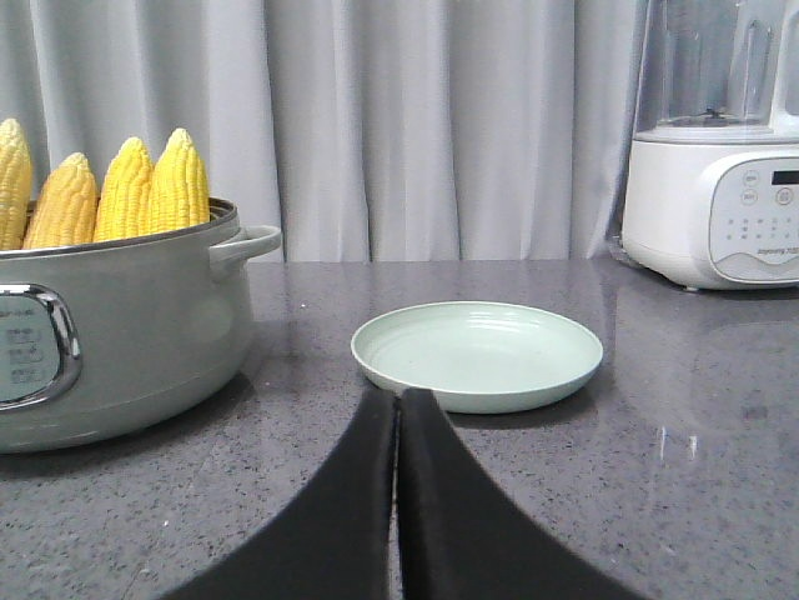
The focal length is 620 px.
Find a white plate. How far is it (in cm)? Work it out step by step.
Location: (490, 356)
Edges: (356, 357), (601, 357)
Apparent span = 601 - 356 = 245 px
Actual span: about 18.7 cm
Depth = focal length * actual span / apparent span = 620 * 18.7 / 245 = 47.3 cm
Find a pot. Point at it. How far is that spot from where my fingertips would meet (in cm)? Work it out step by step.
Where the fingertips would meet: at (400, 436), depth: about 12.0 cm
Pot: at (122, 331), depth: about 37.5 cm
Ahead = object depth - fingertip depth = 37.5 - 12.0 = 25.5 cm
Right of the fingertips: about -16.7 cm
Down from the fingertips: about 0.0 cm
Distance = sqrt(ahead^2 + right^2 + down^2) = sqrt(25.5^2 + (-16.7)^2 + 0.0^2) = 30.5 cm
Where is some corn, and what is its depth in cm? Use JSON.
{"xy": [63, 221], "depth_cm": 48.4}
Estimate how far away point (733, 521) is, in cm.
32.6
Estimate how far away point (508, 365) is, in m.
0.503
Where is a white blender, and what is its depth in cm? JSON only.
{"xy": [712, 203], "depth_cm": 64.8}
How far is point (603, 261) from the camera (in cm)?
85.7
